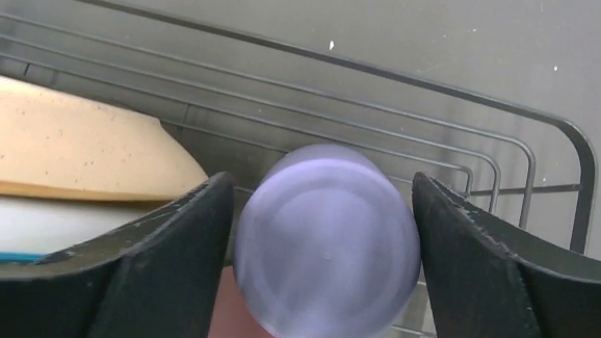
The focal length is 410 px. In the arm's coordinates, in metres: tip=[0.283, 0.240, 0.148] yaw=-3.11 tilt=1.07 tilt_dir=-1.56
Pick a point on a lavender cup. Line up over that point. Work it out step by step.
Lavender cup: at (328, 261)
Going straight down, the gripper lands at: (322, 183)
Gap right in the image ≈ 0.001 m
Gap up in the image ≈ -0.025 m
Image right, in the arm's axes = (cos(yaw), sin(yaw)) = (cos(-3.11), sin(-3.11)) = (-1.000, -0.032)
Image up, in the arm's axes = (-sin(yaw), cos(yaw)) = (0.032, -1.000)
Move = gap right * image right + gap up * image up = 0.001 * (-1.000, -0.032) + (-0.025) * (0.032, -1.000) = (-0.002, 0.025) m
Target = tip + move = (0.283, 0.240) + (-0.002, 0.025) = (0.281, 0.265) m
Length of the move = sqrt((-0.002)^2 + 0.025^2) = 0.025 m
Lined up already (within 0.02 m)? 0.025 >= 0.02, so no
